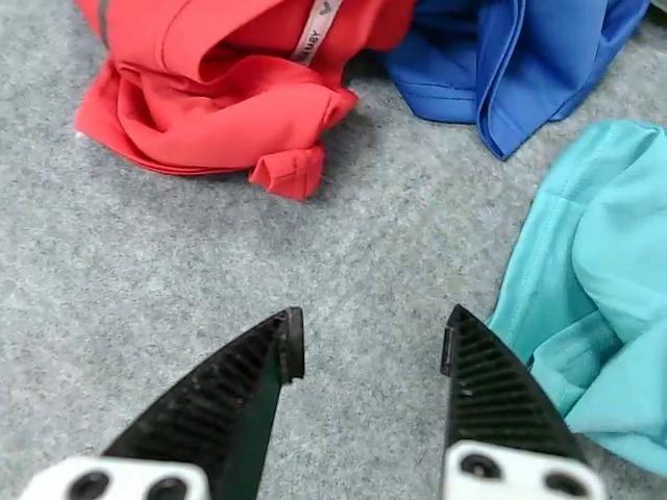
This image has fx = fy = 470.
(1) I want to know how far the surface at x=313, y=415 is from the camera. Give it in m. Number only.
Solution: 0.224
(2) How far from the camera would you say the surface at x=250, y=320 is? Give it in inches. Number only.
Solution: 8.9
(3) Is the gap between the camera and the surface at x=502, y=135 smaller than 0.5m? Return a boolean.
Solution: True
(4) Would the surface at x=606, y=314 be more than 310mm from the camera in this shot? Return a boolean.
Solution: False
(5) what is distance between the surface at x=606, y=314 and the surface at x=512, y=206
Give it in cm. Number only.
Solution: 6.7
